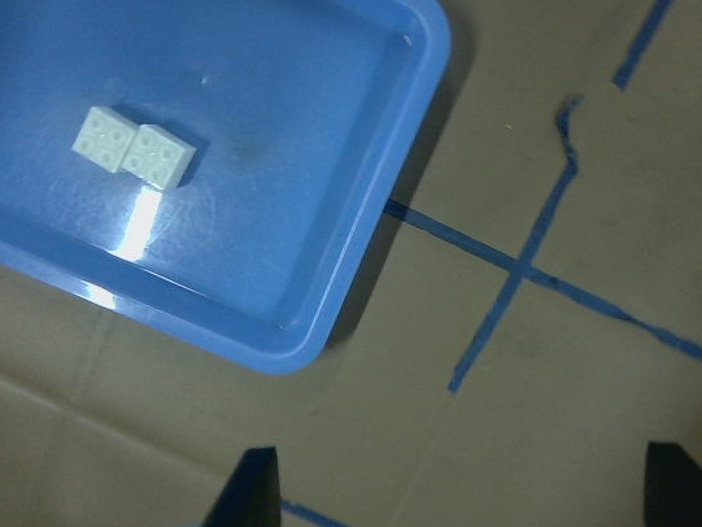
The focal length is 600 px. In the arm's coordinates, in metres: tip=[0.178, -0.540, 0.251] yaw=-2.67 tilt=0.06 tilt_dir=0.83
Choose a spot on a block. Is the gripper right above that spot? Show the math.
Block: pixel (107, 133)
Going straight down, the gripper lands at: (454, 281)
Error right in the image ≈ -0.224 m
Error up in the image ≈ 0.104 m
Image right, in the arm's axes = (cos(yaw), sin(yaw)) = (cos(-2.67), sin(-2.67)) = (-0.891, -0.454)
Image up, in the arm's axes = (-sin(yaw), cos(yaw)) = (0.454, -0.891)
Move = error right * image right + error up * image up = -0.224 * (-0.891, -0.454) + 0.104 * (0.454, -0.891) = (0.247, 0.009) m
Goal = tip + move = (0.178, -0.540) + (0.247, 0.009) = (0.425, -0.531) m
Distance to move = sqrt(0.247^2 + 0.009^2) = 0.247 m
Lined up (within 0.02 m)? 0.247 >= 0.02, so no
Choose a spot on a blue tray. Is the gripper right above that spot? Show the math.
Blue tray: pixel (288, 57)
Going straight down, the gripper lands at: (454, 281)
Error right in the image ≈ -0.108 m
Error up in the image ≈ 0.152 m
Image right, in the arm's axes = (cos(yaw), sin(yaw)) = (cos(-2.67), sin(-2.67)) = (-0.891, -0.454)
Image up, in the arm's axes = (-sin(yaw), cos(yaw)) = (0.454, -0.891)
Move = error right * image right + error up * image up = -0.108 * (-0.891, -0.454) + 0.152 * (0.454, -0.891) = (0.165, -0.086) m
Goal = tip + move = (0.178, -0.540) + (0.165, -0.086) = (0.343, -0.626) m
Distance to move = sqrt(0.165^2 + (-0.086)^2) = 0.186 m
Lined up (within 0.02 m)? 0.186 >= 0.02, so no
